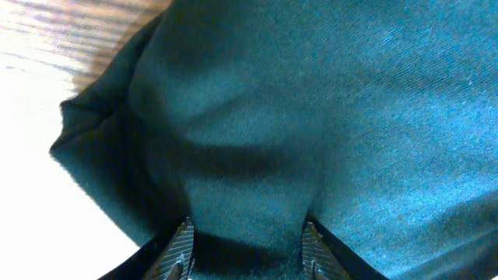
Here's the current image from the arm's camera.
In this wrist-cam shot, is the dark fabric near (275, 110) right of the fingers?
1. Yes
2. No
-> 1
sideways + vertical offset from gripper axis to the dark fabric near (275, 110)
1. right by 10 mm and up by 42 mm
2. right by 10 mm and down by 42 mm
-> 1
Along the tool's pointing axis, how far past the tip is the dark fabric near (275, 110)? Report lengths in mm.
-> 17 mm
